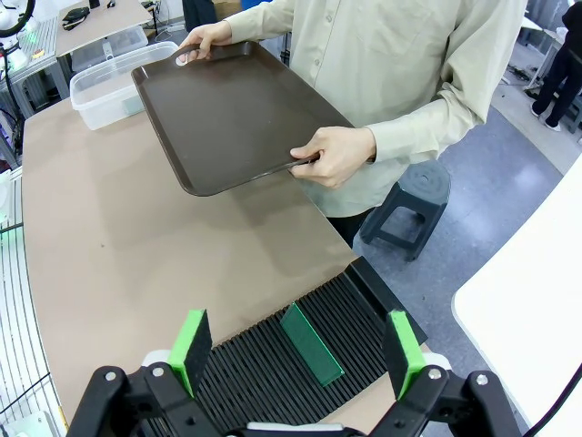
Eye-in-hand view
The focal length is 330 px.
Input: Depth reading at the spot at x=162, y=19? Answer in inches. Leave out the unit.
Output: 109.2
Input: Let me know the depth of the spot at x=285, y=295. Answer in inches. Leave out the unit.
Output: 21.3
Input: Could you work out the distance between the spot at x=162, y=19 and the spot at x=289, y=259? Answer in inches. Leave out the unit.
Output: 135.2
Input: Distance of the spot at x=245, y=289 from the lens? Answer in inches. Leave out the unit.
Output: 21.2
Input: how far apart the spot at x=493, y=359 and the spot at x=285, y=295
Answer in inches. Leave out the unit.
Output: 16.2
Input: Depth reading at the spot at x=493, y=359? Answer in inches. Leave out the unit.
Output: 19.2
